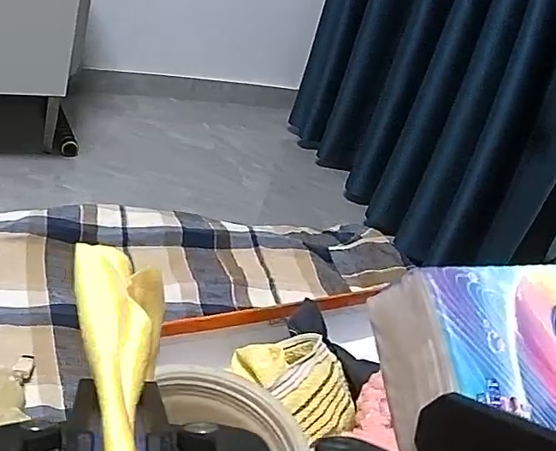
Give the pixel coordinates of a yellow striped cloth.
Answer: 299,382
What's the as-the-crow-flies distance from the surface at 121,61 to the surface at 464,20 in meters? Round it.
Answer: 1.0
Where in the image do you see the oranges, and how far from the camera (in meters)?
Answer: not found
